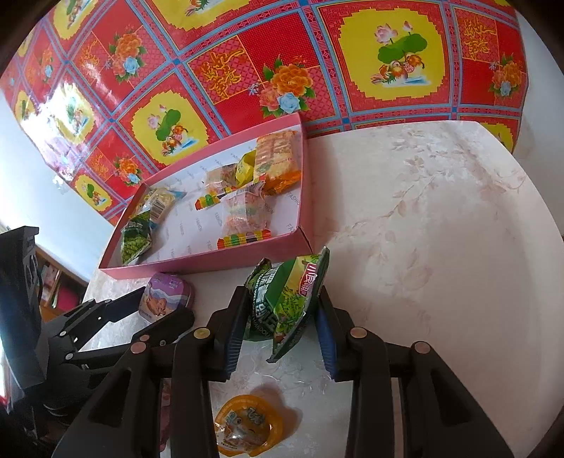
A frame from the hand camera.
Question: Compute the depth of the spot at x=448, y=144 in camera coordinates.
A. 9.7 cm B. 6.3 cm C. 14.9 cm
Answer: C

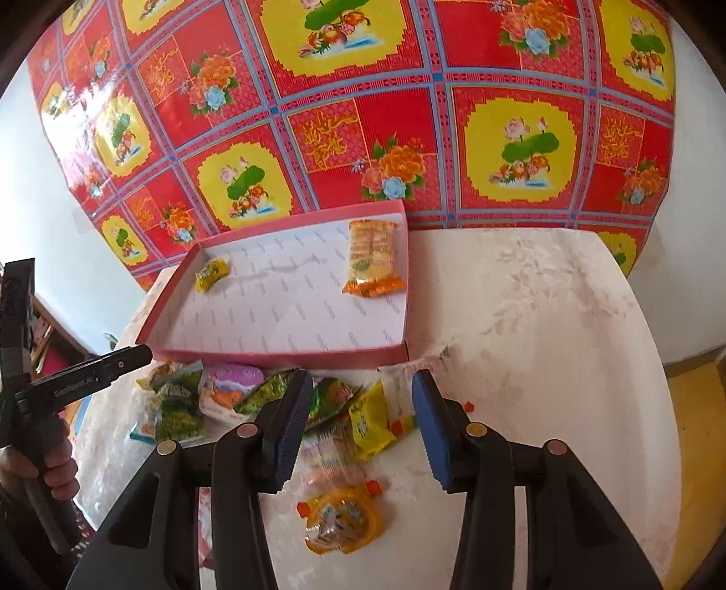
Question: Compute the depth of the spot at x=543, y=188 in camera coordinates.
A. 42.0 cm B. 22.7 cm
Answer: B

